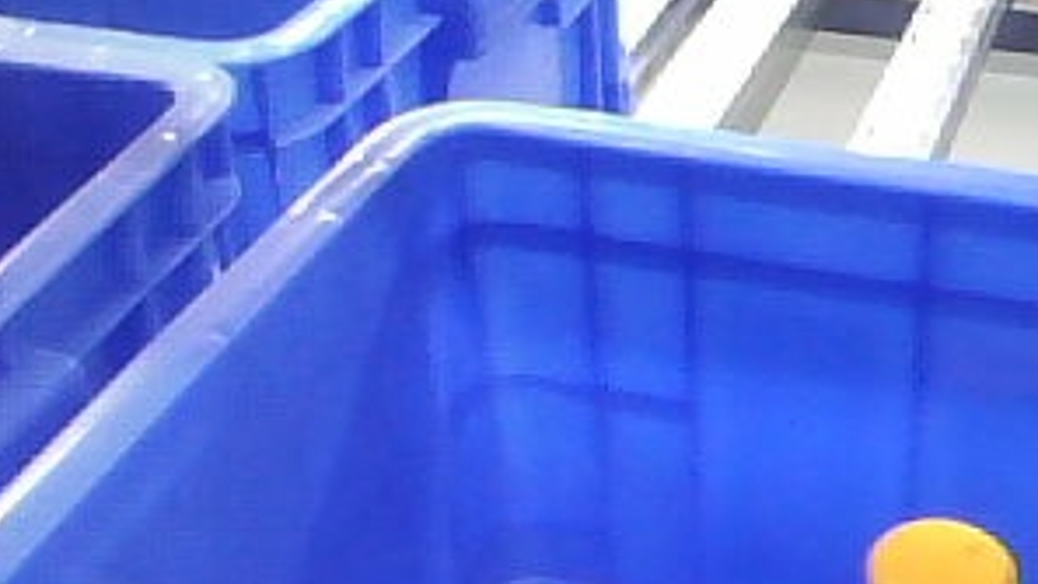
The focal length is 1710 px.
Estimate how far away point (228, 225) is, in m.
0.461
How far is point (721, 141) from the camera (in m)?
0.420
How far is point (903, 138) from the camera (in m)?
0.776
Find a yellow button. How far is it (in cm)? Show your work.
Location: (945, 578)
Edges: (868, 577), (1018, 577)
Size in pixels = 1018 − 868 = 150 px
Real size ≈ 3.6 cm
Distance = focal length × real size / size in pixels = 1710 × 3.6 / 150 = 41.0 cm
